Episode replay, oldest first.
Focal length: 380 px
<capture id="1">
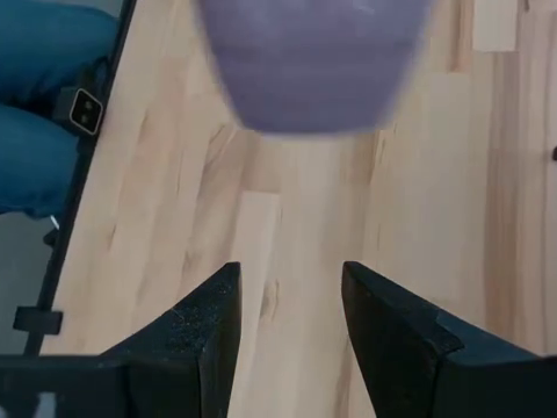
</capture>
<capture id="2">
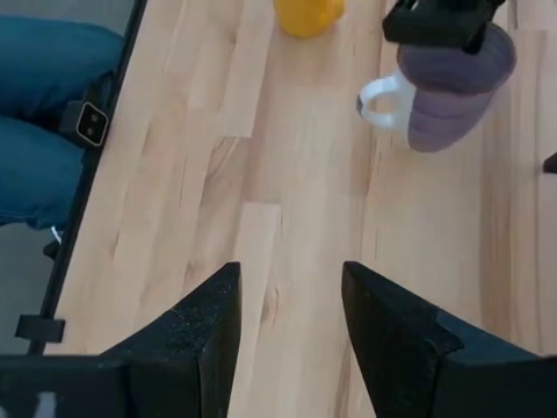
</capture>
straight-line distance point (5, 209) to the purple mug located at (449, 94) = 26.2 inches.
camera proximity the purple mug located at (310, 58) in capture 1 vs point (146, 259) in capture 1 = The purple mug located at (310, 58) in capture 1.
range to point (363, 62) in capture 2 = 17.9 inches.
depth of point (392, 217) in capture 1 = 15.2 inches.
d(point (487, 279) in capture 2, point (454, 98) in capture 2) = 7.1 inches.
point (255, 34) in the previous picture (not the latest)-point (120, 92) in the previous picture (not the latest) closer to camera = Point (255, 34) in the previous picture (not the latest).
